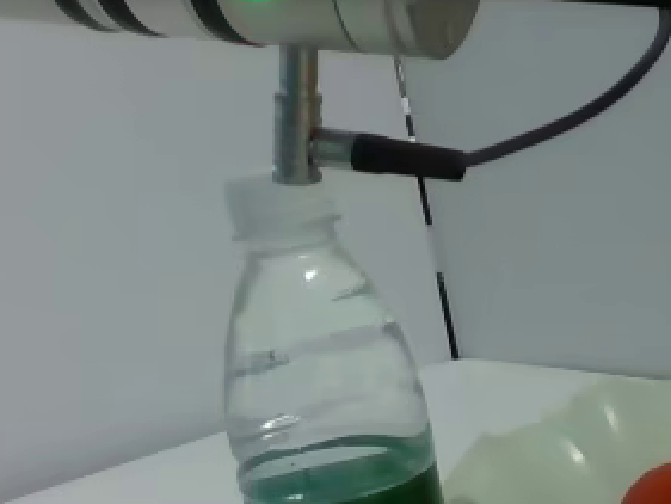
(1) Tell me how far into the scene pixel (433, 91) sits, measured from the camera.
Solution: It's 95.8 centimetres away.
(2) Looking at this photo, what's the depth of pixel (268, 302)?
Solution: I'd say 42.6 centimetres.
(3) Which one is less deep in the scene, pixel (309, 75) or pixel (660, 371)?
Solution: Pixel (309, 75) is nearer the lens.
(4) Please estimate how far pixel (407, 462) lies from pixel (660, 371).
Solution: I'd say 43.3 centimetres.
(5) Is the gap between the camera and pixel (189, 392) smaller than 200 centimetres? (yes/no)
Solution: yes
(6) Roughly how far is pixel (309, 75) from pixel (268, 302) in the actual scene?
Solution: About 7.4 centimetres, straight-line.
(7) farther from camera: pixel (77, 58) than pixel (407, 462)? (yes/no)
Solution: yes
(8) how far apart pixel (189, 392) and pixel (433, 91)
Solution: Close to 25.4 centimetres.
